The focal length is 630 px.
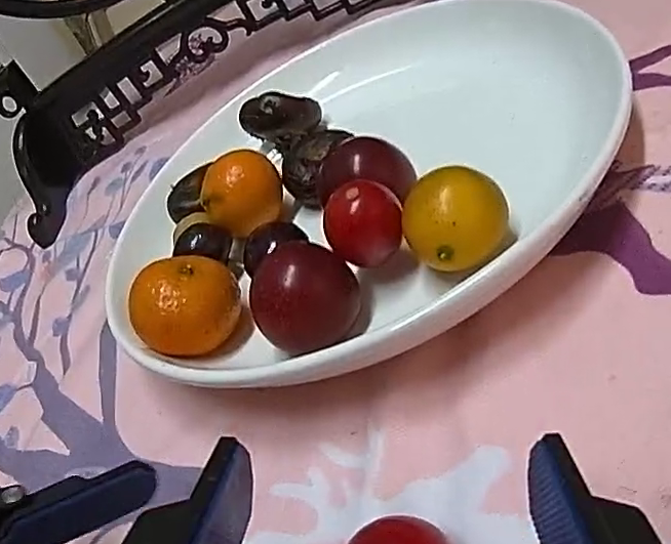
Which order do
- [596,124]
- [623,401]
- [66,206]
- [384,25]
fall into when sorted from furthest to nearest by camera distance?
1. [66,206]
2. [384,25]
3. [596,124]
4. [623,401]

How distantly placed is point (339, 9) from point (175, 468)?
0.371m

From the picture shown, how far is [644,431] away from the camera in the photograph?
0.155 metres

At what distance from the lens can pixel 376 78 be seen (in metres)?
0.357

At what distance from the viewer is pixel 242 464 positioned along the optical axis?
116 millimetres

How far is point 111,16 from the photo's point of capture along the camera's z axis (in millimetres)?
1361

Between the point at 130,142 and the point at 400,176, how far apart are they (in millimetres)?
356

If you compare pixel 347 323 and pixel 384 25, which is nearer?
pixel 347 323

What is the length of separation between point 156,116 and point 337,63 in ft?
0.768

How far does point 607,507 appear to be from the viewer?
89 millimetres

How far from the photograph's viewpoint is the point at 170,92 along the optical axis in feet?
1.849

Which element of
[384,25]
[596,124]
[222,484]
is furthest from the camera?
[384,25]

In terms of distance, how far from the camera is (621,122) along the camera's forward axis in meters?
0.194

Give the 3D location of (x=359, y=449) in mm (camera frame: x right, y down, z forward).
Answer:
(7, 58, 201)

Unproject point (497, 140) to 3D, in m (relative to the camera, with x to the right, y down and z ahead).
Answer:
(0.071, -0.059, 0.270)

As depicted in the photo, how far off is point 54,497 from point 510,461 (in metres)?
0.141

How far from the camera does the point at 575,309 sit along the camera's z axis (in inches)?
7.74

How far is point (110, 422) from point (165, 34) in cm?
32.2

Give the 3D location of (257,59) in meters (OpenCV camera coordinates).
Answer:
(-0.069, -0.180, 0.513)

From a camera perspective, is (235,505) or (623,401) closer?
(235,505)

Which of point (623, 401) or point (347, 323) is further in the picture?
point (347, 323)

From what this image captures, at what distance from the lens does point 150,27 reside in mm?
463

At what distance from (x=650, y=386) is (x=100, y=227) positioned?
39.5 centimetres
